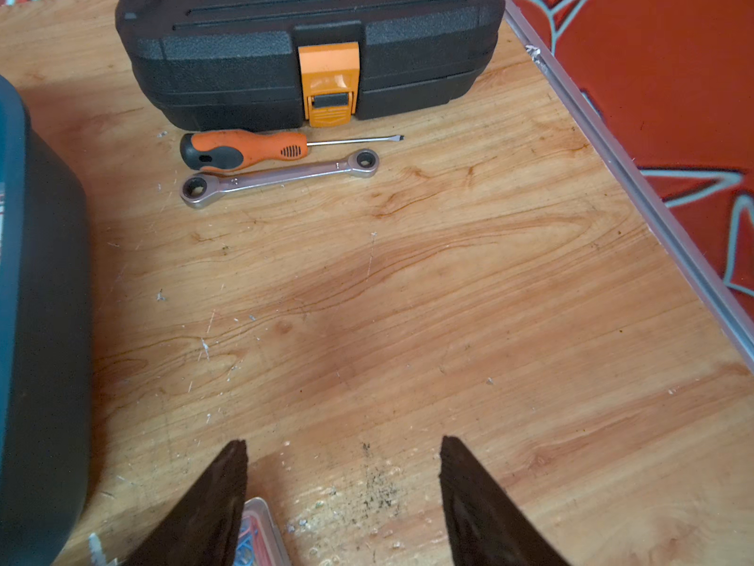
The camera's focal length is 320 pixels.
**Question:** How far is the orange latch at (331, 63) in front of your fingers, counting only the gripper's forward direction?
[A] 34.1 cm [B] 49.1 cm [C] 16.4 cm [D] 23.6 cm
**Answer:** C

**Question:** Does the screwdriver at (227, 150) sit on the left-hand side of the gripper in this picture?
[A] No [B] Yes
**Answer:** B

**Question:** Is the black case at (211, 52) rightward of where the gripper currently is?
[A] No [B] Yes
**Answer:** A

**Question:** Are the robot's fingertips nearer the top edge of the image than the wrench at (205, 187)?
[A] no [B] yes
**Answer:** A

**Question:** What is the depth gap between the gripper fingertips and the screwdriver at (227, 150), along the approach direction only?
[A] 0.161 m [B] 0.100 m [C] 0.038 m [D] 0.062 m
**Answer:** A

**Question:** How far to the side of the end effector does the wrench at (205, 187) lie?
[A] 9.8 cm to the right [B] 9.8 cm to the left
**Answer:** B

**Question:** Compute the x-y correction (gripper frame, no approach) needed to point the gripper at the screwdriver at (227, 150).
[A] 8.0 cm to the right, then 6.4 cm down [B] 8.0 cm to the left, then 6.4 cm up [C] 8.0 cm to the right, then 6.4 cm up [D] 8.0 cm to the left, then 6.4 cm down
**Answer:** B

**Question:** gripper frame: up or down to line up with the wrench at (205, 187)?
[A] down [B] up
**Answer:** B

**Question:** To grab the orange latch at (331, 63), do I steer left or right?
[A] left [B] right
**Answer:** A

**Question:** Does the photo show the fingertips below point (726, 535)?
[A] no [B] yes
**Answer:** A

